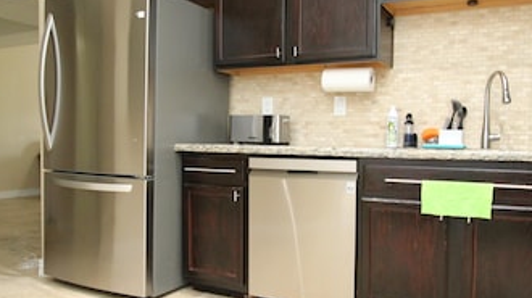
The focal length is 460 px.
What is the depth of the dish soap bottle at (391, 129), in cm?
273.4
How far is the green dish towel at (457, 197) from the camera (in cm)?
215.0
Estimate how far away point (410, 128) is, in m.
2.719
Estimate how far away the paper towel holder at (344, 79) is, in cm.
281.4
